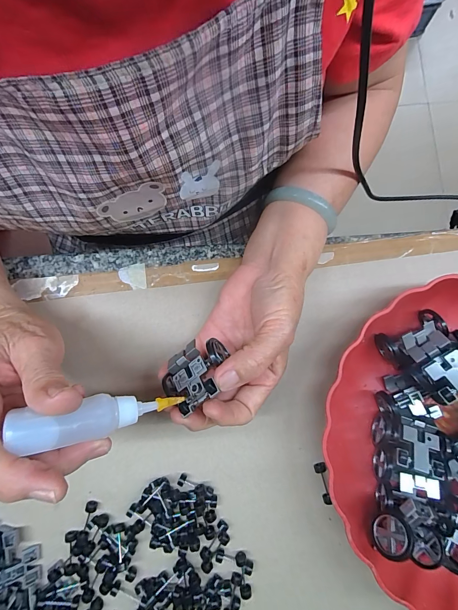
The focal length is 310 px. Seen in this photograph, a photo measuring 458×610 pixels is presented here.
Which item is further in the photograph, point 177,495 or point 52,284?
point 52,284

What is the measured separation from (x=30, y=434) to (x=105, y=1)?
21.4 centimetres

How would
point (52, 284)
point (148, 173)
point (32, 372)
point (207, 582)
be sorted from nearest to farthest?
1. point (32, 372)
2. point (148, 173)
3. point (207, 582)
4. point (52, 284)

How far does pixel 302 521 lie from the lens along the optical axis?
0.25 meters

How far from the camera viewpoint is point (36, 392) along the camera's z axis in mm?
153

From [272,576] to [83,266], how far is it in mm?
313

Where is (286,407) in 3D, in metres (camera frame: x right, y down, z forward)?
(0.049, 0.089, 0.267)

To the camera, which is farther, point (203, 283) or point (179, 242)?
point (179, 242)

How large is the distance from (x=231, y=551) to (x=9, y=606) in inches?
6.97

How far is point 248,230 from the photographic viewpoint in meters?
0.34

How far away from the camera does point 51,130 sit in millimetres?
174

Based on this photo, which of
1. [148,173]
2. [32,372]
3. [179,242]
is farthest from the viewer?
[179,242]

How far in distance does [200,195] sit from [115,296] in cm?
12.1

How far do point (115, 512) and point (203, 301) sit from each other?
0.19 metres

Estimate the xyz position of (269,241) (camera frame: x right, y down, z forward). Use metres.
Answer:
(0.034, -0.053, 0.258)

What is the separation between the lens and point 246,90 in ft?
0.63

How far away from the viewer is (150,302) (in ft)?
0.94

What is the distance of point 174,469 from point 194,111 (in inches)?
10.54

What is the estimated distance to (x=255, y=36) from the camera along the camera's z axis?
0.566 ft

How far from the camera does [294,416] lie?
0.872 feet

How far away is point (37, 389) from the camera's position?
154 millimetres

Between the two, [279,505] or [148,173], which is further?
[279,505]

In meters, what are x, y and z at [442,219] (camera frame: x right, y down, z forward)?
(0.531, -0.213, 0.771)
